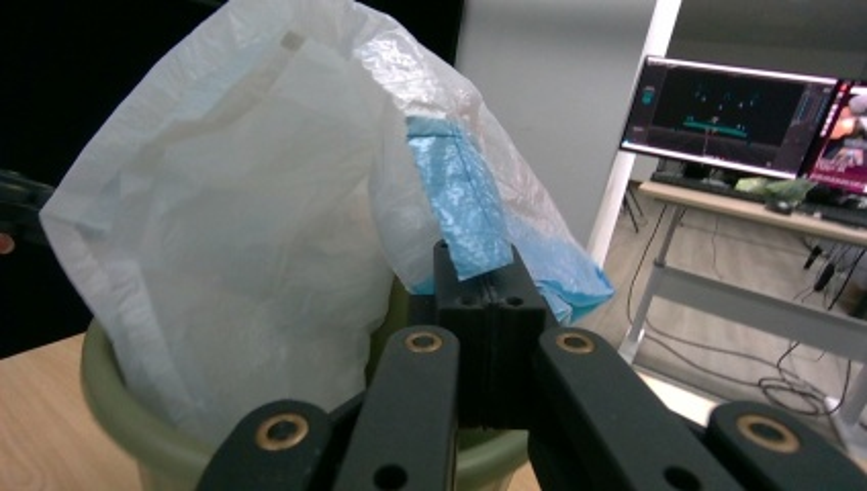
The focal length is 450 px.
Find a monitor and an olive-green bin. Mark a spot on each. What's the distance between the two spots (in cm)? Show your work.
Monitor: pixel (733, 117), depth: about 159.3 cm
Olive-green bin: pixel (170, 455), depth: about 12.9 cm
Gap in the image plane: about 127.3 cm
Depth gap = 159.3 - 12.9 = 146.4 cm
Straight-line distance = sqrt(gap in the image plane^2 + depth gap^2) = sqrt(127.3^2 + 146.4^2) = 194.0 cm
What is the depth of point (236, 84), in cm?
16.1
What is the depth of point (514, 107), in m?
1.85
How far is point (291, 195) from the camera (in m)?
0.17
